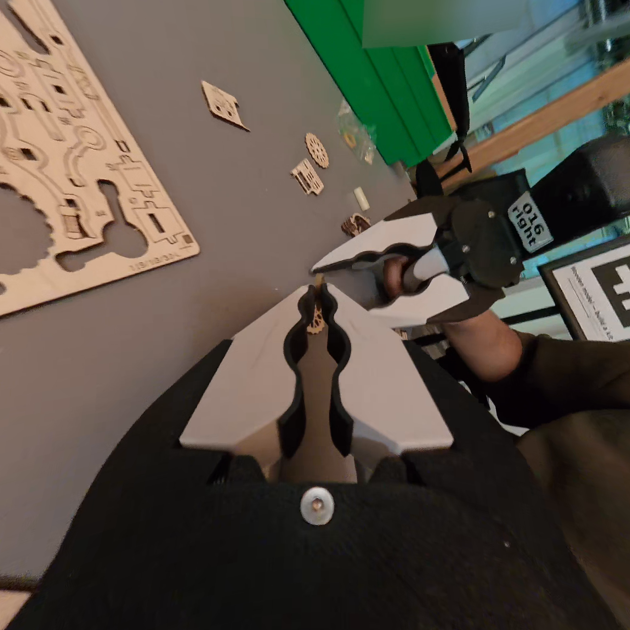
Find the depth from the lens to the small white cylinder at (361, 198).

Looks like 31.7 cm.

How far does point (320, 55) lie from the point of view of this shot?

35.6 cm from the camera.

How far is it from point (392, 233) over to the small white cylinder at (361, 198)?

About 13.3 cm.

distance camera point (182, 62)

Somewhere near 17.2 cm.

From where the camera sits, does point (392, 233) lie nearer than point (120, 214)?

No.

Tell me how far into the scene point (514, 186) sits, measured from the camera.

Close to 204.2 cm.

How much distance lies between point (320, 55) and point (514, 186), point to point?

My estimate is 231.4 cm.

